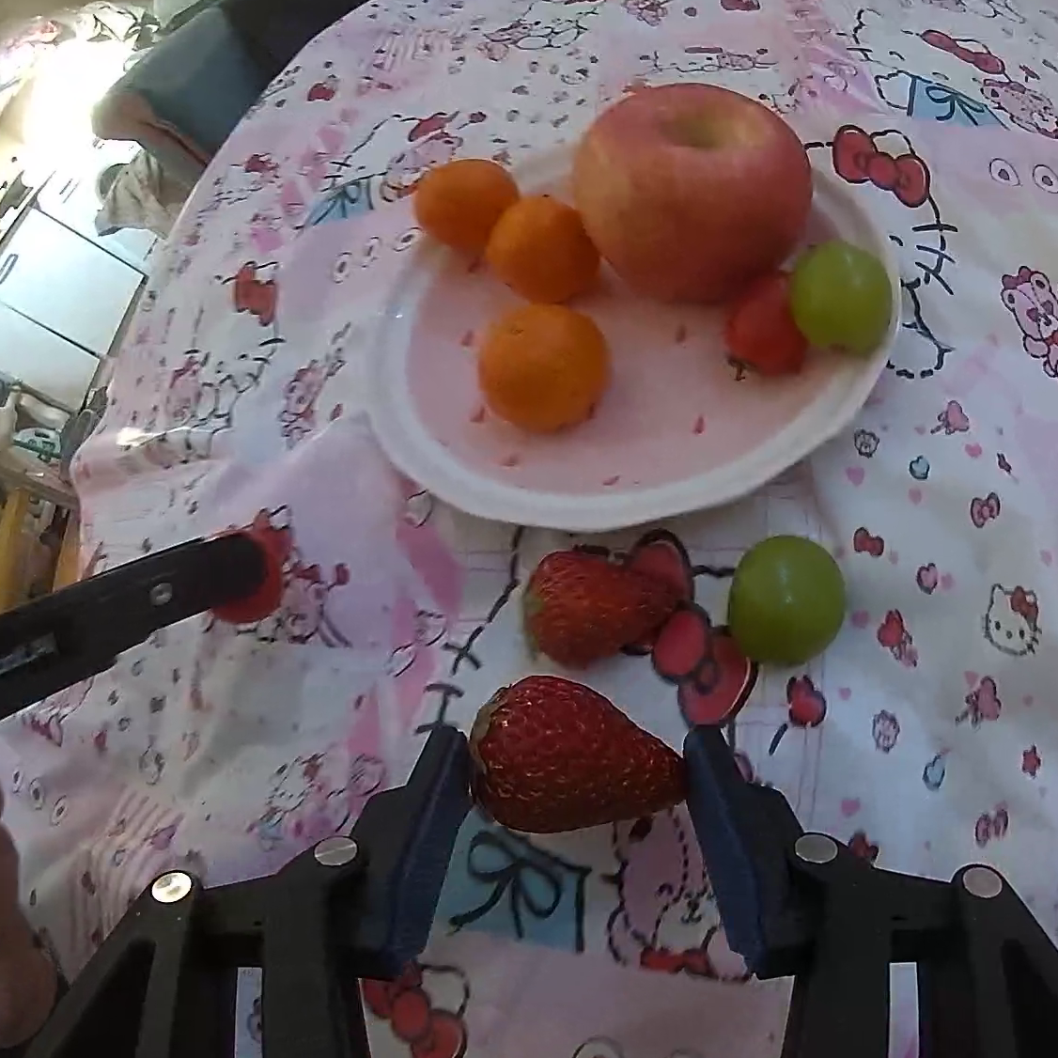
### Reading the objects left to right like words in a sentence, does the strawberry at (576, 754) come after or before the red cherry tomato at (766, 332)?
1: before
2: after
1

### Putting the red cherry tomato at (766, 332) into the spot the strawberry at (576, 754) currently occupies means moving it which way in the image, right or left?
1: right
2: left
2

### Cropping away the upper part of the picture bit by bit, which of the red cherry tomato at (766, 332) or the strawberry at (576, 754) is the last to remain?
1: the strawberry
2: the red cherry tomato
1

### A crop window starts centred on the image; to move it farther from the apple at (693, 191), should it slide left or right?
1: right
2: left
2

